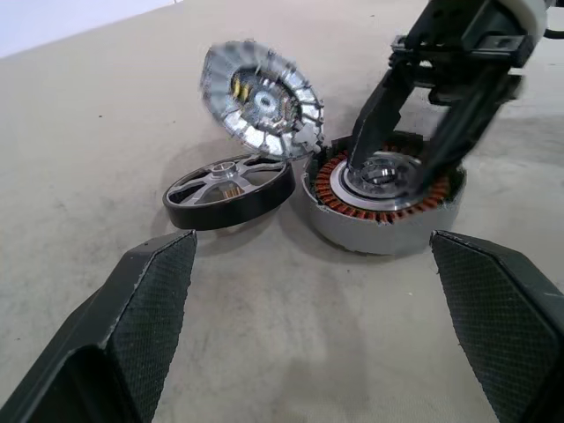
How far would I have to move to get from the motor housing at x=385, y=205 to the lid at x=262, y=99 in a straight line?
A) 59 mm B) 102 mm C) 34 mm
B
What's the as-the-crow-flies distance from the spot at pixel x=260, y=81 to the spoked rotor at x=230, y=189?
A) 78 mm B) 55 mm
A
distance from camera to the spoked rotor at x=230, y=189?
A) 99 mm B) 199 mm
B
